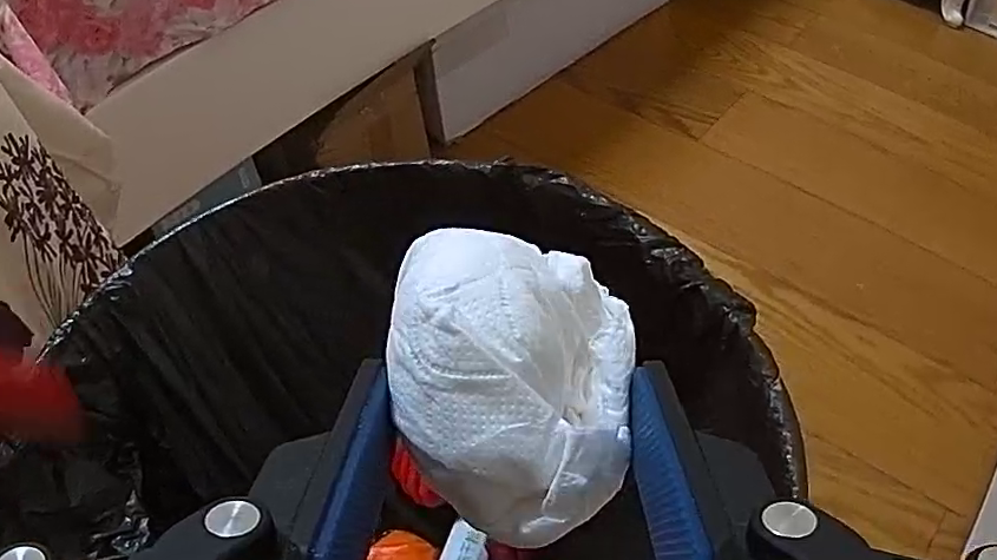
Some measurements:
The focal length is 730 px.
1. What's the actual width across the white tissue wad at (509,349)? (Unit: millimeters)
Maybe 38 millimeters.
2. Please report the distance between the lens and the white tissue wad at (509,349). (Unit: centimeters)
Estimated at 10.7 centimeters.
